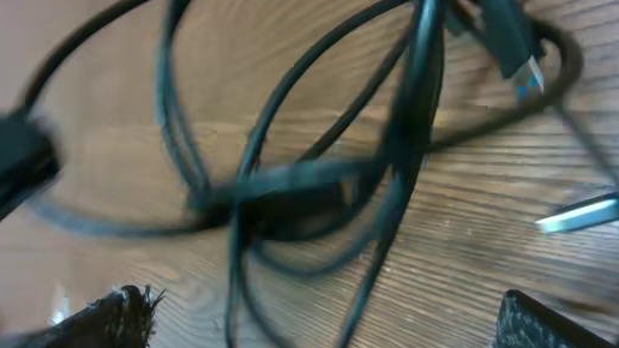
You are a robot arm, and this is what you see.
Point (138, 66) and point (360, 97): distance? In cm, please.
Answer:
roughly 43.2 centimeters
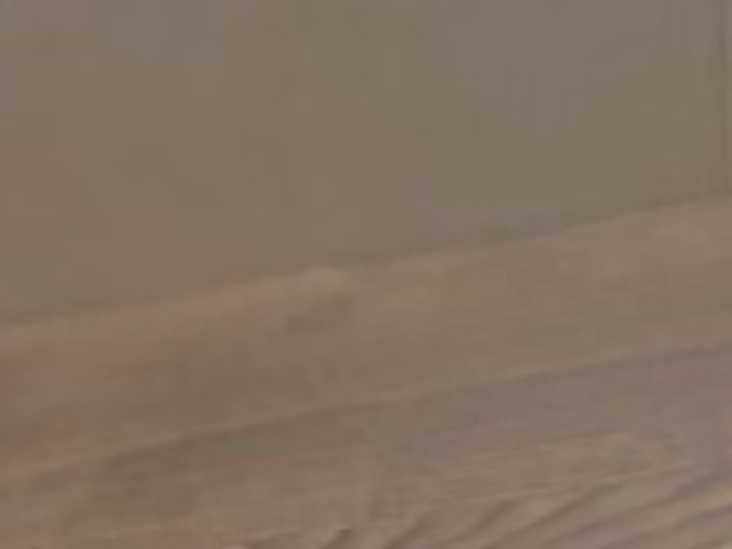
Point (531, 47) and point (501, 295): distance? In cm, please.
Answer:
roughly 13.6 centimeters
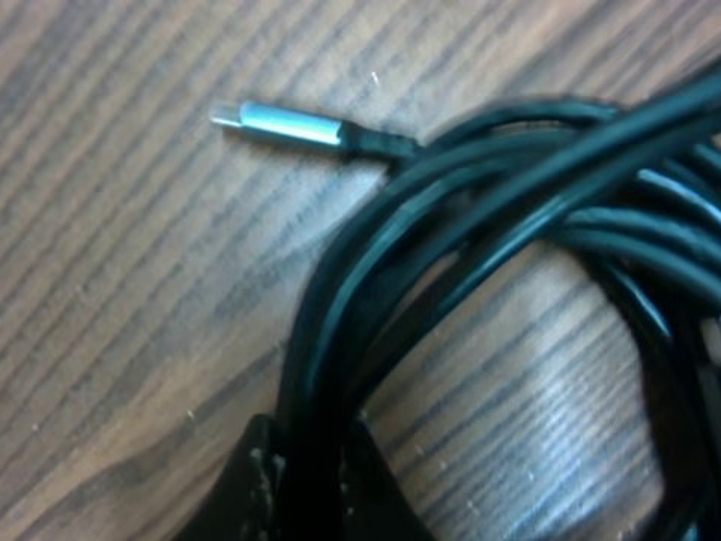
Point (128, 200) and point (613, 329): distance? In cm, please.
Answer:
roughly 10.7 centimeters
